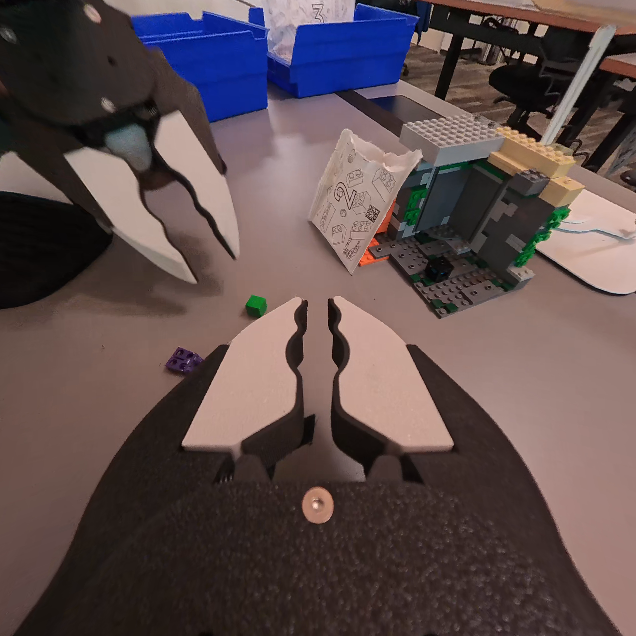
Taking the point at (464,459) as the reference, the point at (323,47) is farther away by 0.426 m.
Ranking the point at (112,14) and the point at (160,36) by depth, the farther comes out as the point at (160,36).
Along the camera's viewing axis, the point at (177,440) is 0.065 m out.
The z-distance from the camera to the point at (295,81) is 0.508 m.
The straight-line distance between the point at (323,47) and the point at (112,14) is 0.491 m.
Looking through the camera, the point at (263,95) is about 0.476 m away.
